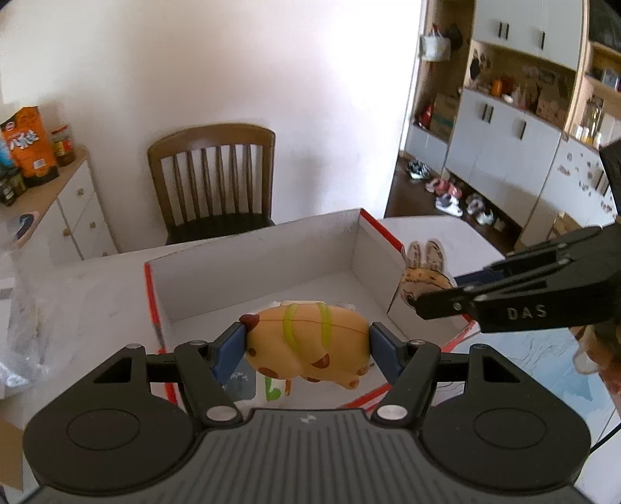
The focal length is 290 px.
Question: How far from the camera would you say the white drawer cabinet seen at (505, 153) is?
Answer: The camera's distance to the white drawer cabinet seen at (505, 153) comes out to 171.0 centimetres.

